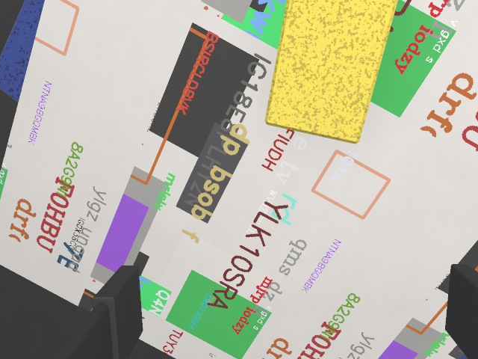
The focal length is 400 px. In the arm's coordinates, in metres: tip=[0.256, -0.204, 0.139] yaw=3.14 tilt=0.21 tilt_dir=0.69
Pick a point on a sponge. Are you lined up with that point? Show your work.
Sponge: pixel (328, 66)
Spot straight below the gripper: (314, 169)
Offset right in the image: about 0.006 m
Offset up in the image: about 0.073 m
Image right, in the arm's axes = (cos(yaw), sin(yaw)) = (cos(3.14), sin(3.14)) = (-1.000, 0.002)
Image up, in the arm's axes = (-sin(yaw), cos(yaw)) = (-0.002, -1.000)
Move = offset right * image right + offset up * image up = 0.006 * (-1.000, 0.002) + 0.073 * (-0.002, -1.000) = (-0.006, -0.073) m
Target = tip + move = (0.256, -0.204) + (-0.006, -0.073) = (0.250, -0.277) m
Length of the move = sqrt((-0.006)^2 + (-0.073)^2) = 0.073 m
Lined up (within 0.02 m)? 0.073 >= 0.02, so no
